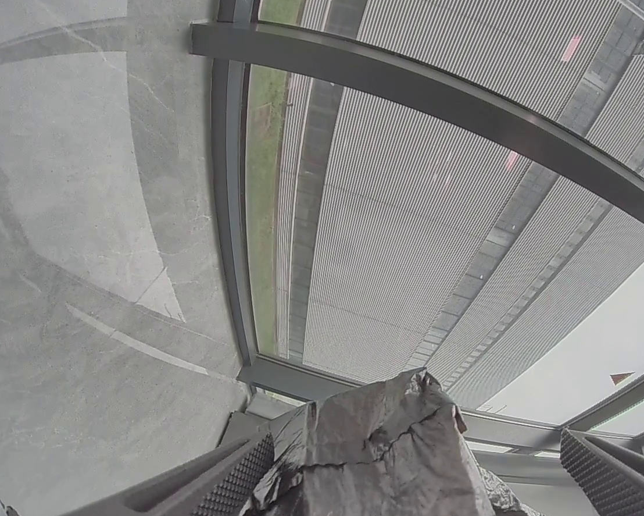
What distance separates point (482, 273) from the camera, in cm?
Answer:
Around 79.7 cm.
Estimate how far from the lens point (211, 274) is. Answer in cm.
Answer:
It's about 94.2 cm away.
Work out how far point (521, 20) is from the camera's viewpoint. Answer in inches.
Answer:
That's 15.8 in.
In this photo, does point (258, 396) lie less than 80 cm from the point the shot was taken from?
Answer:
no
